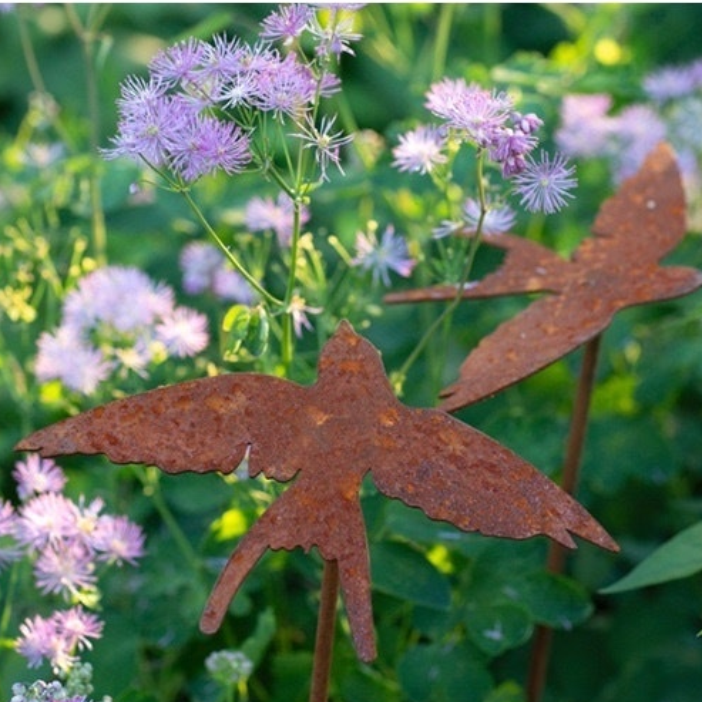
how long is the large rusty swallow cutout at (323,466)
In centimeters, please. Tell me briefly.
Best guess, 19 centimetres.

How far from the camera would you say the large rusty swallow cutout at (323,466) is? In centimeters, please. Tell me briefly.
Roughly 67 centimetres from the viewpoint.

